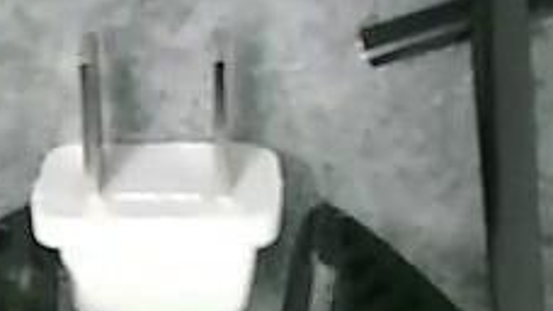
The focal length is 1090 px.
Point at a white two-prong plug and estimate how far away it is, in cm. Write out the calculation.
Position in the image: (156, 227)
Endpoints: (31, 222), (249, 289)
Apparent size = √((249 - 31)² + (289 - 222)²) = 228 px
Real size ≈ 2.3 cm
Depth = focal length × real size / apparent size = 1090 × 2.3 / 228 = 11.0 cm
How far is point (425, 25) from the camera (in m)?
0.107
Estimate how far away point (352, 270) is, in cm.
10.9
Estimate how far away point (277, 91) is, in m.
0.112
